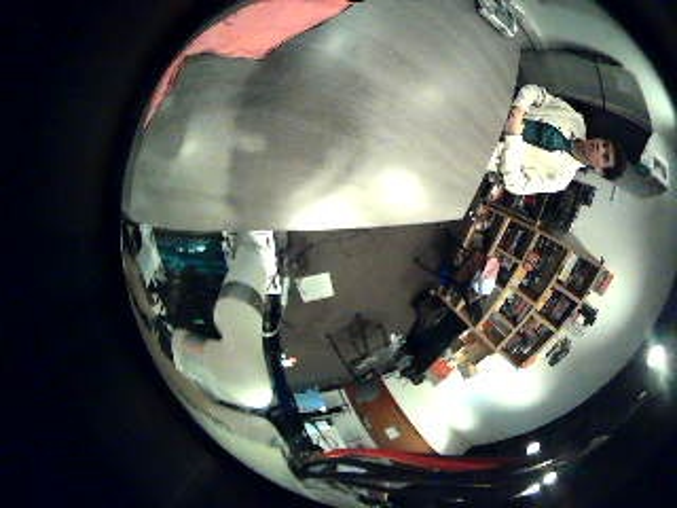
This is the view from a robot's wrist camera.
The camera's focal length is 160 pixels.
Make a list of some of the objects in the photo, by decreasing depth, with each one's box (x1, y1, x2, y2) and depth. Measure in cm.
1. black office chair: [400, 301, 468, 385]; 215.1 cm
2. black office chair: [326, 313, 389, 383]; 182.4 cm

